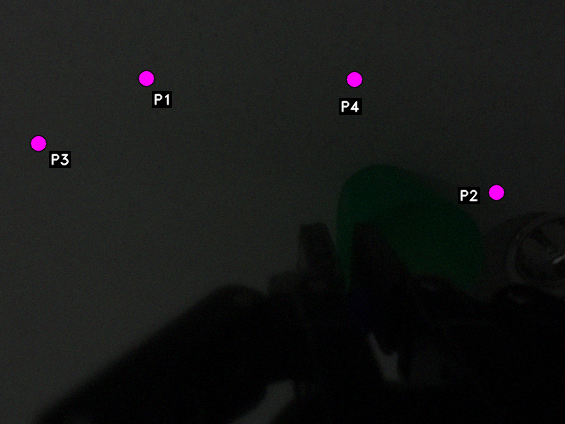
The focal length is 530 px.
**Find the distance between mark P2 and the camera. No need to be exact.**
37 cm

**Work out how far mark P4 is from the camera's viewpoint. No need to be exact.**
32 cm

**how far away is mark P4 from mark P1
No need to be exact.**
13 cm

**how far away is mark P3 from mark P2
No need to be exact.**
30 cm

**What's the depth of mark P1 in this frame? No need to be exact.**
31 cm

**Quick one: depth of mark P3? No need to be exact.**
33 cm

